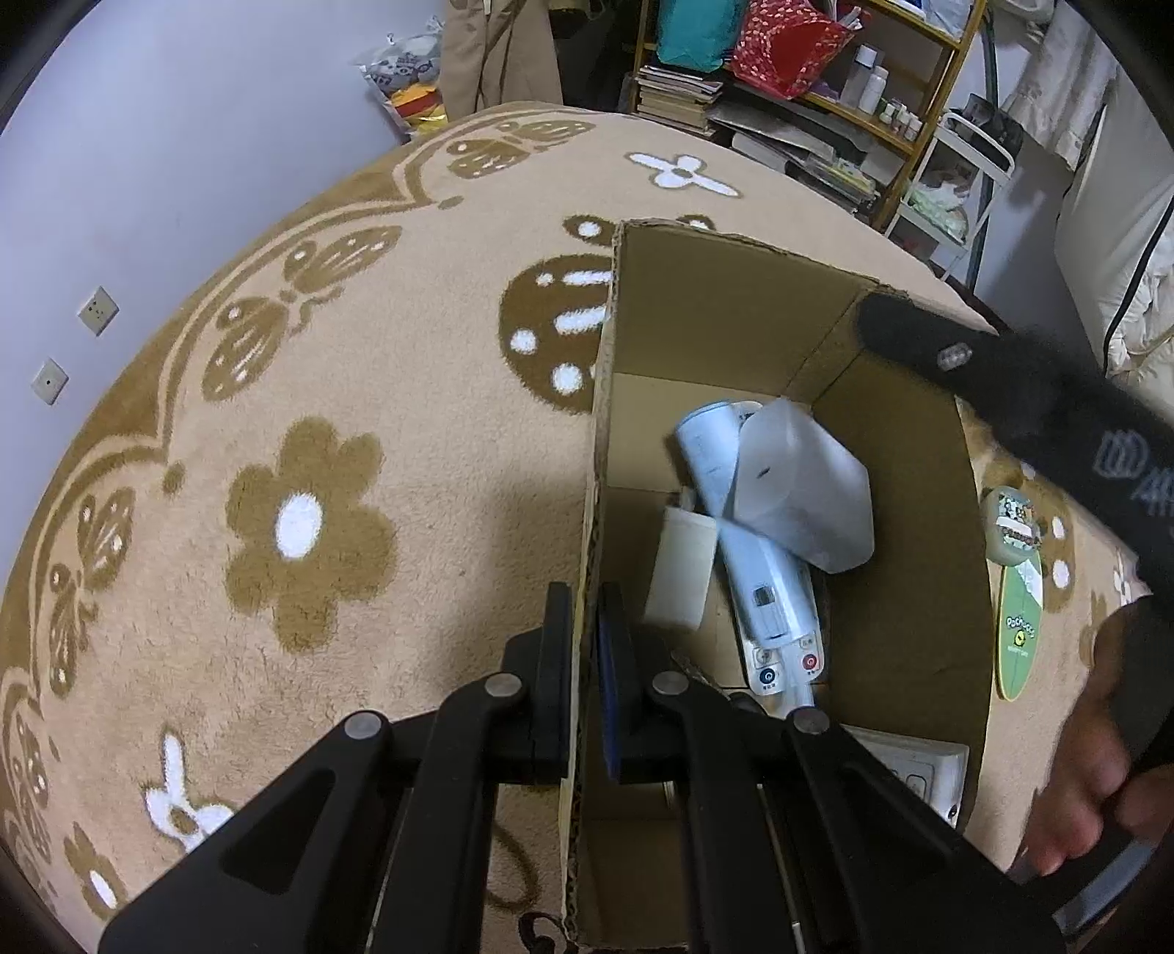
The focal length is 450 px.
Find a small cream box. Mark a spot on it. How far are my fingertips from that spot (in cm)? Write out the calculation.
Where the fingertips would meet: pixel (580, 598), depth ≈ 13.1 cm
Small cream box: pixel (683, 569), depth ≈ 17.2 cm
Ahead = object depth - fingertip depth = 17.2 - 13.1 = 4.1 cm
Right of the fingertips ≈ 4.0 cm
Down from the fingertips ≈ 0.0 cm
Distance = √(ahead² + right² + down²) = √(4.1² + 4.0² + 0.0²) = 5.7 cm
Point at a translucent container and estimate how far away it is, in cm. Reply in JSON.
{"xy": [800, 485], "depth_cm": 15.8}
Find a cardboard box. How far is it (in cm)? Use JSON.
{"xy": [734, 309], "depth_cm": 19.1}
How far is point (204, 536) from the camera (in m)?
0.197
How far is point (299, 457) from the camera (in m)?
0.221
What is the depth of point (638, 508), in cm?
22.1
